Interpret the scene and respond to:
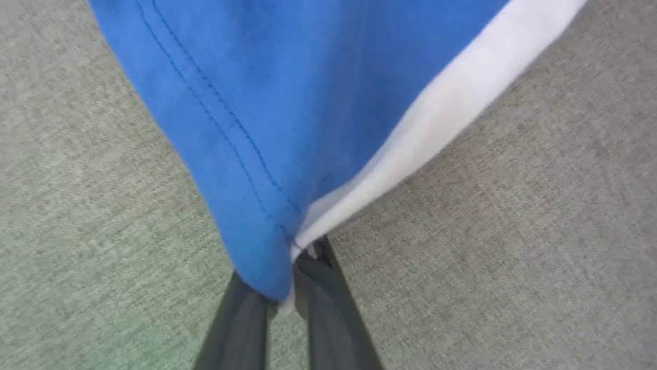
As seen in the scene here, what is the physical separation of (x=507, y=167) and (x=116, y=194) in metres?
0.126

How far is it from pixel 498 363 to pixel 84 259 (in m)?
0.133

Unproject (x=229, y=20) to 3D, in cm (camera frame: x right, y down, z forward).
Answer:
(-2.9, -4.9, 9.8)

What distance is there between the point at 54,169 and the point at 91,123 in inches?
0.74

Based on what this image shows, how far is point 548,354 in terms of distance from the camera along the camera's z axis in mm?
117

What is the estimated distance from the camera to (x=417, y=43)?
104 mm

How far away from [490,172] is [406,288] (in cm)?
4.6

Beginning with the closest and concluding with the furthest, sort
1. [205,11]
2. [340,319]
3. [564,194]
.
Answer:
[340,319]
[205,11]
[564,194]

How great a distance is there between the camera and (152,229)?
0.105 m

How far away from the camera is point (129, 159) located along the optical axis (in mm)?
106

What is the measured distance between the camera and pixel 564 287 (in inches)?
4.66

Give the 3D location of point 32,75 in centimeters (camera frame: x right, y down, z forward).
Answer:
(-10.1, -3.7, 10.7)

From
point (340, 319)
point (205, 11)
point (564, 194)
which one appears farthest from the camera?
point (564, 194)

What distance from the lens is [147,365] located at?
4.01 inches

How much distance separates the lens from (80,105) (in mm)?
107

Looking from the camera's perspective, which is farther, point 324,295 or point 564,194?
point 564,194

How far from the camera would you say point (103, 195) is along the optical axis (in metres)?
0.104

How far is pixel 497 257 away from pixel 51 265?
14.0cm

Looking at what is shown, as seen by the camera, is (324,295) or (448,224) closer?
(324,295)

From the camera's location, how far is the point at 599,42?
4.84 inches

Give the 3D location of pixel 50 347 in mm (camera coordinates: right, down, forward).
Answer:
(-84, 50, 100)

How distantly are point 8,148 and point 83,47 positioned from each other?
4.2 centimetres

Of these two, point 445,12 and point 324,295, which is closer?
point 324,295
